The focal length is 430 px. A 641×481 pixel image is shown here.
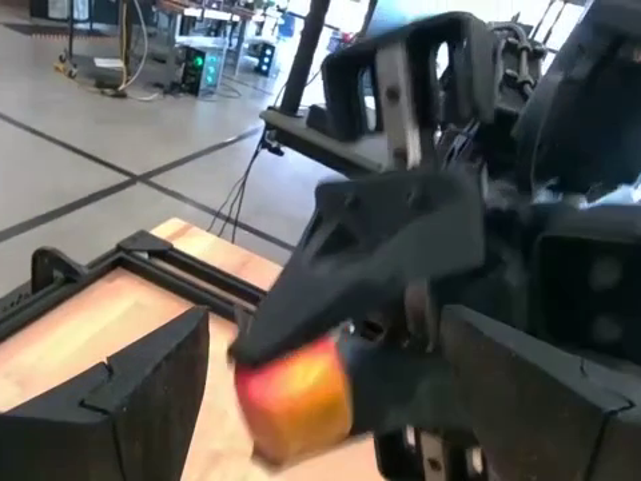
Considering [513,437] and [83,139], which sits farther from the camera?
[83,139]

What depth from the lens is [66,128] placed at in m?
3.013

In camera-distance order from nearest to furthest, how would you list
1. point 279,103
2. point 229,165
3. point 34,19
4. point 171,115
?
point 279,103 < point 229,165 < point 171,115 < point 34,19

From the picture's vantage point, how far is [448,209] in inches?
5.03

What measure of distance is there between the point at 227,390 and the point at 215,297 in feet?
0.498

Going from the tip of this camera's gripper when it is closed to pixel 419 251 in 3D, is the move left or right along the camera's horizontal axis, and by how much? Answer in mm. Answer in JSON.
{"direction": "right", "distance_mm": 28}

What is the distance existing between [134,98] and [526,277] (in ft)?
14.906

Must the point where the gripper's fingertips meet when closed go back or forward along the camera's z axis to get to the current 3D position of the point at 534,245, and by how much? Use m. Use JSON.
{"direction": "forward", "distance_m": 0.040}

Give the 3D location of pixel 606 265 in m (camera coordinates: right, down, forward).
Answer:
(0.084, 0.007, 0.134)

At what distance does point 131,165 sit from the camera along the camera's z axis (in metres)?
2.854

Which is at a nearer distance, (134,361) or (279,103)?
(134,361)

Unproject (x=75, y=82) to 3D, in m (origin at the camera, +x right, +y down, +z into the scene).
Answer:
(-2.335, -1.509, 3.916)

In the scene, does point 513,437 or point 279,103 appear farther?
point 279,103

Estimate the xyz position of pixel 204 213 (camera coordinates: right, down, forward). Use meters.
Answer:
(-0.721, -0.170, 2.635)

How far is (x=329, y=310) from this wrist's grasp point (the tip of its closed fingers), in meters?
0.003

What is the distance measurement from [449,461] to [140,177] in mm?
2902

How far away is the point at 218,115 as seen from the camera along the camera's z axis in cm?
440.2

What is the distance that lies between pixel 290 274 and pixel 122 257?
0.544 m

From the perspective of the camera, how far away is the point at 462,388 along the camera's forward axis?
9.9 centimetres

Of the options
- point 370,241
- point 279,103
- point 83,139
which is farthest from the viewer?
point 83,139

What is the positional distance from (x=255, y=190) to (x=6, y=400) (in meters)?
2.804

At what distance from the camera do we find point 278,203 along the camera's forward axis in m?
3.082

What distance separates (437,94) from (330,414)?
0.110 metres

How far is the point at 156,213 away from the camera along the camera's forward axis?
244.4 centimetres

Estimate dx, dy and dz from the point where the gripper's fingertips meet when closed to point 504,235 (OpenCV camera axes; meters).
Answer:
(0.062, -0.022, 0.043)

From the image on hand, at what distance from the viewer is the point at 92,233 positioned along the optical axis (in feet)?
6.829

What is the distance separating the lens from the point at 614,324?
5.44 inches
